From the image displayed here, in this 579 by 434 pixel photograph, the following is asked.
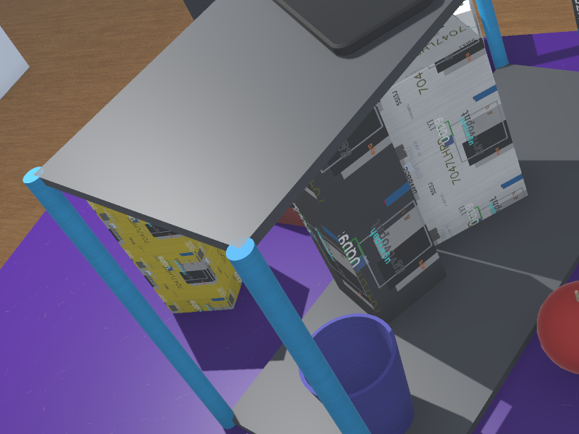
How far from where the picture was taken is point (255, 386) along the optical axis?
0.740 meters

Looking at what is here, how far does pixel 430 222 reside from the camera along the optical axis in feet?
2.476

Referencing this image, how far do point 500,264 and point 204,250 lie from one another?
0.874ft

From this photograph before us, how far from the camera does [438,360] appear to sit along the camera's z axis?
2.249ft

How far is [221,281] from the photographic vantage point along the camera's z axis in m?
0.813

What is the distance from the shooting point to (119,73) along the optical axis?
2861 millimetres

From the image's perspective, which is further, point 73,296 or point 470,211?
point 73,296

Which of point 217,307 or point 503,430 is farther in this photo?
point 217,307

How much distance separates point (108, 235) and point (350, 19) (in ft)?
1.842

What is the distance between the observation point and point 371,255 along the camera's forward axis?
26.92 inches

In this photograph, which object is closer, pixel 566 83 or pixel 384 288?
pixel 384 288

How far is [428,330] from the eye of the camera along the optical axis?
2.331 feet

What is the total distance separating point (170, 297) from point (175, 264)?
0.056 m

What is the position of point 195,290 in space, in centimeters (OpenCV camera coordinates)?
(-9.0, 7.0, 81.9)

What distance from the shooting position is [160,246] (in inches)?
30.71

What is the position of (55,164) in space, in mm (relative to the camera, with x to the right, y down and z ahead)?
(-149, -33, 545)

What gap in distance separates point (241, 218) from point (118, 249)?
22.24 inches
